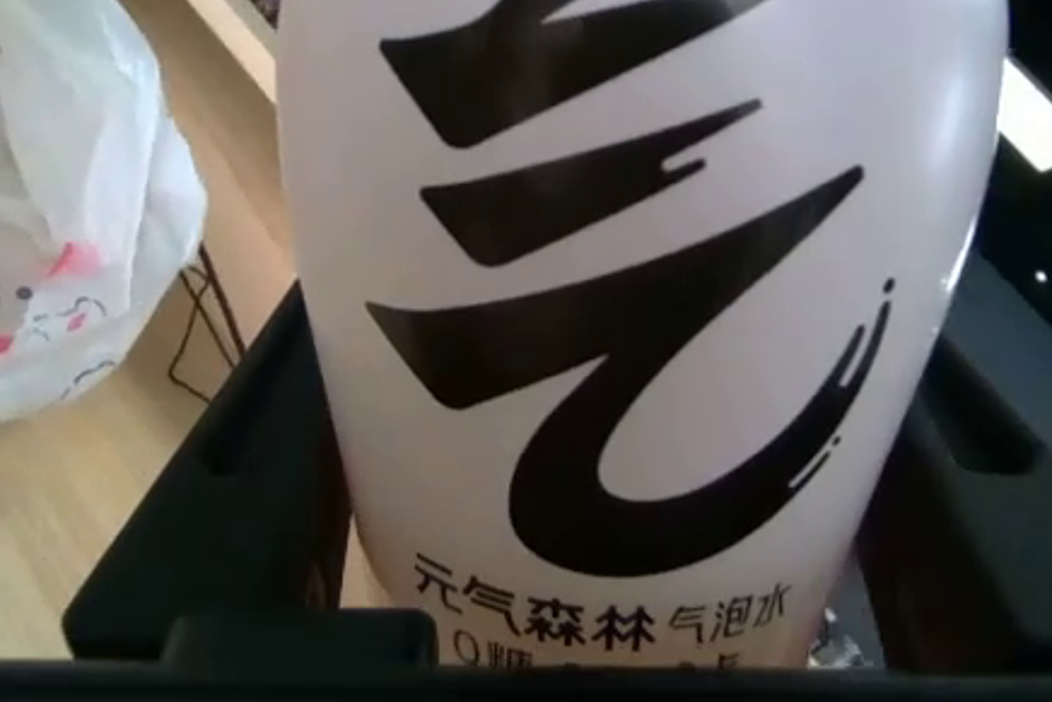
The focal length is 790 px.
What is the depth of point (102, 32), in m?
0.39
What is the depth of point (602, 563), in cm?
7.5
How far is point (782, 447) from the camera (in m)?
0.07
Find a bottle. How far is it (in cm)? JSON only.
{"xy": [645, 39], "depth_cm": 5.8}
